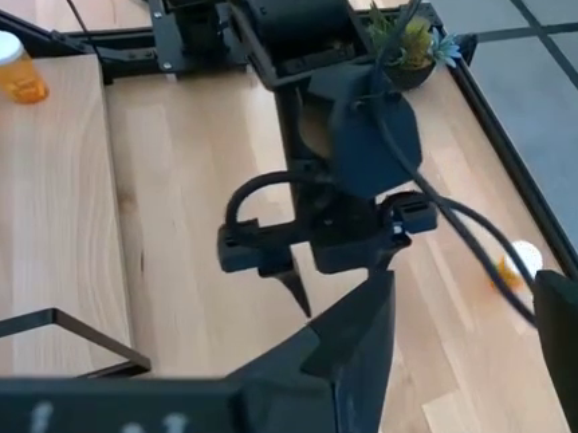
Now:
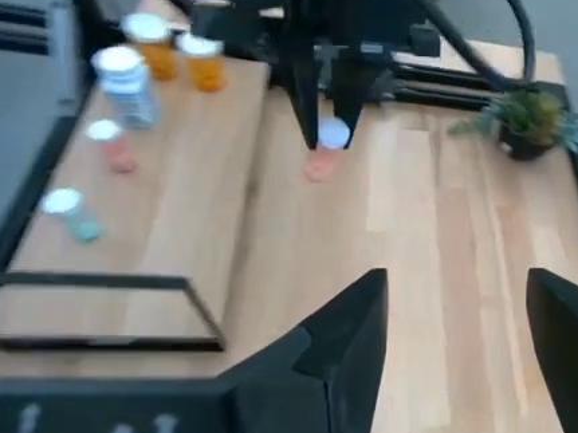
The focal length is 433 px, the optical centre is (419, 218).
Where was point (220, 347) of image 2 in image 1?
[143, 368]
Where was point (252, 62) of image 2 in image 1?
[75, 57]
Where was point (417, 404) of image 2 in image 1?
hidden
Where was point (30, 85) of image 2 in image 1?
out of view
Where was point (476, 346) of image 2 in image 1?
[408, 282]
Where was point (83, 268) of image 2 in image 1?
out of view
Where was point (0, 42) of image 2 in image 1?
out of view
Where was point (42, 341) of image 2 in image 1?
out of view
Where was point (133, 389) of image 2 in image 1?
on the gripper
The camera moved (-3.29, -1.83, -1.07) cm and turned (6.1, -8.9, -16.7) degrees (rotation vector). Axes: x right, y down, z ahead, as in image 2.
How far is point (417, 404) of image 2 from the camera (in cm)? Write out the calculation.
In image 1: hidden, so can't triangulate
Depth ≈ 47.1 cm
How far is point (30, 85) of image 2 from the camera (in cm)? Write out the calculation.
In image 1: out of view, so can't triangulate
Depth ≈ 154.4 cm
